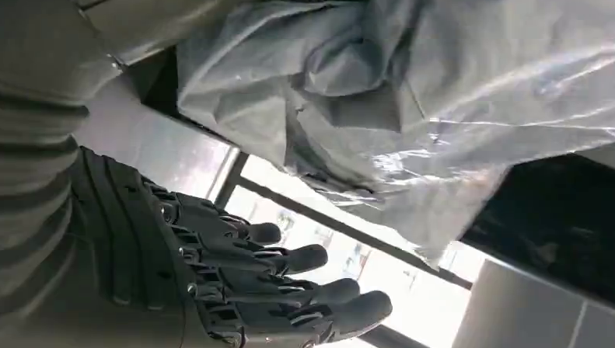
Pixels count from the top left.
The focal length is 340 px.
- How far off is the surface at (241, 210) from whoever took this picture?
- 2.62 metres.
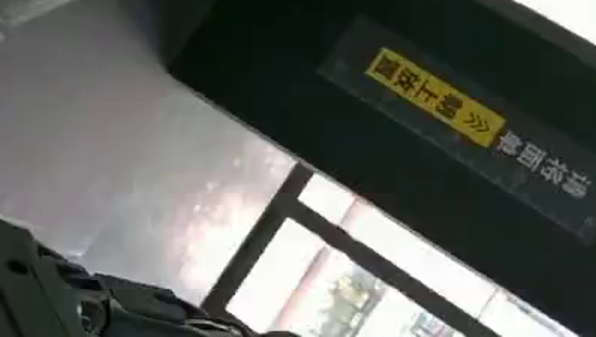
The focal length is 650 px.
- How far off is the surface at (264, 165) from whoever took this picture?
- 0.71 metres.
